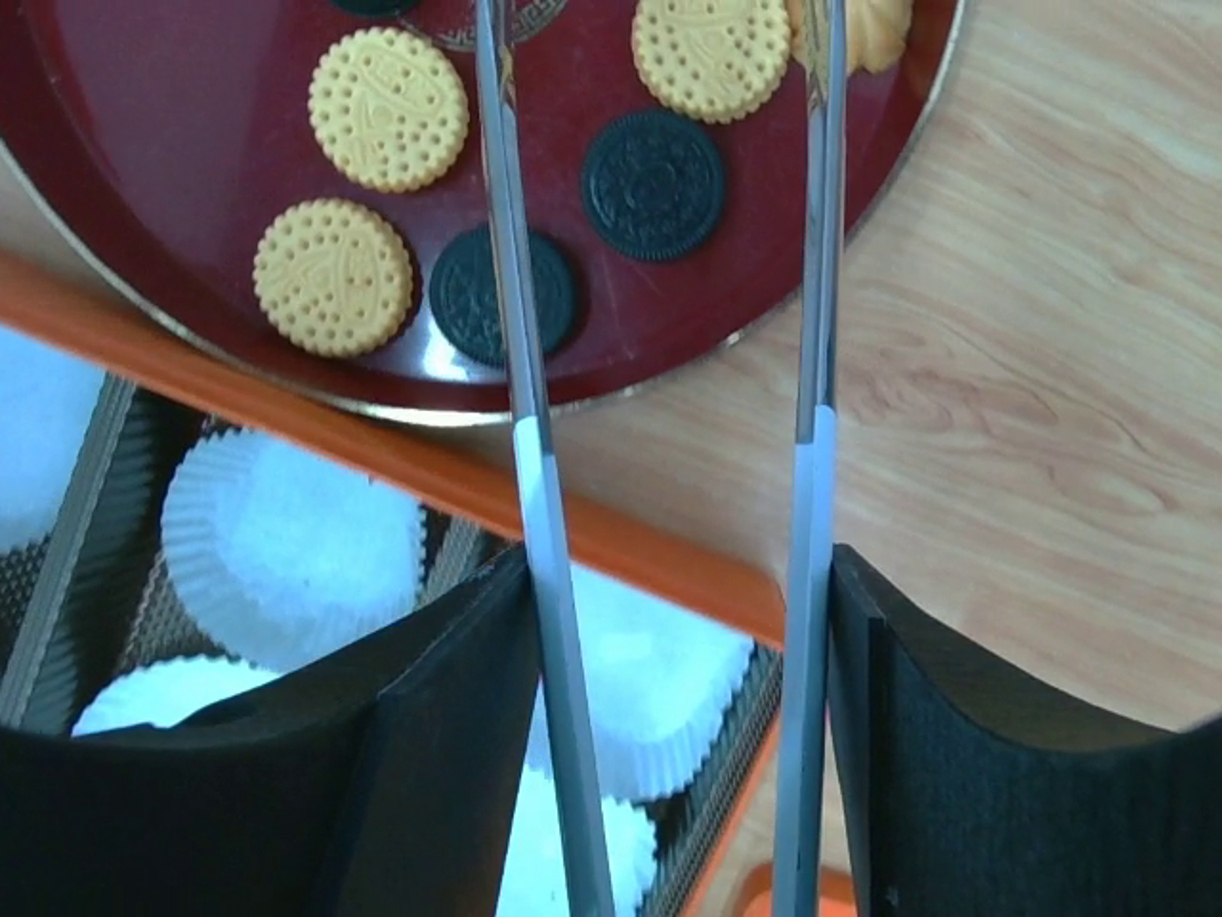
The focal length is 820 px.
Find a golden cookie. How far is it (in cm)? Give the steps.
Position in the image: (388, 109)
Endpoints: (319, 144), (458, 75)
Size in pixels = sqrt((458 - 319)**2 + (144 - 75)**2) = 155 px
Real size ~ 4.8 cm
Distance from the camera = focal length * real size / size in pixels = 820 * 4.8 / 155 = 25.4 cm
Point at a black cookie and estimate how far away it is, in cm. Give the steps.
Position in the image: (653, 167)
Endpoints: (641, 111), (665, 257)
Size in pixels = sqrt((665 - 641)**2 + (257 - 111)**2) = 148 px
Real size ~ 4.5 cm
Distance from the camera = focal length * real size / size in pixels = 820 * 4.5 / 148 = 24.9 cm
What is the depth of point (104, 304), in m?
0.256
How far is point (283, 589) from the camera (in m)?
0.275
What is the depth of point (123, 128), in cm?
25.8
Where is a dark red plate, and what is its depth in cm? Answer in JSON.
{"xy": [142, 96], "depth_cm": 25.6}
